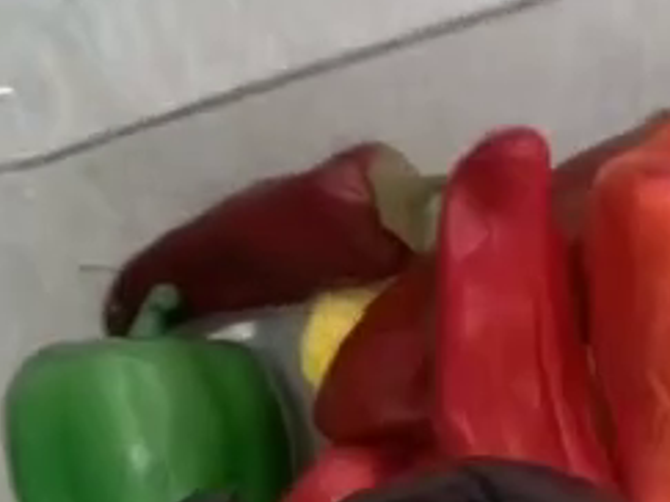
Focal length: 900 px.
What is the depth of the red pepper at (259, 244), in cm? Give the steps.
Actual span ≈ 3.5 cm
Edges: (242, 192), (279, 302)
Span in the image = √((279 − 242)² + (302 − 192)²) = 116 px
Depth = focal length × actual span / span in the image = 900 × 3.5 / 116 = 27.2 cm
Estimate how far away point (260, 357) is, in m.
0.278
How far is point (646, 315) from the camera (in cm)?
16.4
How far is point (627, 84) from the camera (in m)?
0.246
